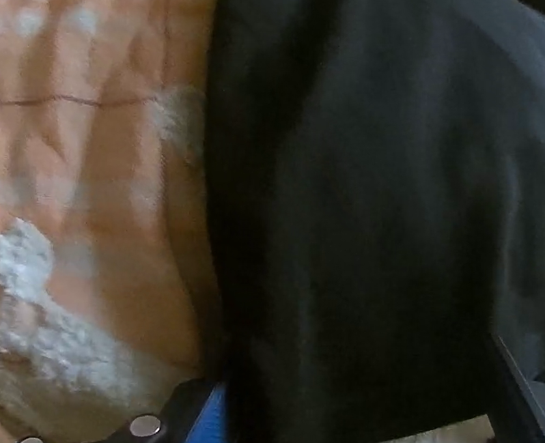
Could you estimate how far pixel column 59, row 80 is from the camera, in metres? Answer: 0.113 metres
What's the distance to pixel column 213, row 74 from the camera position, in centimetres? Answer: 11.5 centimetres
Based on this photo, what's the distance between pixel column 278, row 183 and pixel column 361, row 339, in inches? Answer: 1.9 inches
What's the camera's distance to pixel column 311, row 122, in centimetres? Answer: 11.8 centimetres
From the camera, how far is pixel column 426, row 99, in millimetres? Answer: 139 millimetres
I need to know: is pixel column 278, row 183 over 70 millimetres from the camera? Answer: yes
